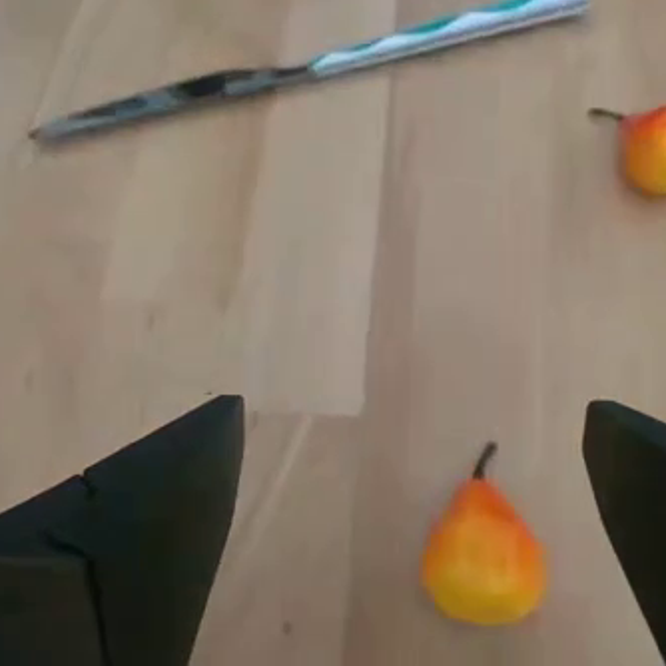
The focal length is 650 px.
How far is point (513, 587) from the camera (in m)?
0.16
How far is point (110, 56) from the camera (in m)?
0.27
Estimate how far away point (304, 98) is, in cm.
26.0
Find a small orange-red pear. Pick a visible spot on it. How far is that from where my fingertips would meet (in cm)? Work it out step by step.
Where the fingertips would meet: at (428, 421), depth ~ 10.9 cm
Small orange-red pear: at (483, 557), depth ~ 15.9 cm
Forward = object depth - fingertip depth = 15.9 - 10.9 = 5.0 cm
Right of the fingertips ~ 1.8 cm
Down from the fingertips ~ 4.2 cm
Straight-line distance = sqrt(forward**2 + right**2 + down**2) = sqrt(5.0**2 + 1.8**2 + 4.2**2) = 6.8 cm
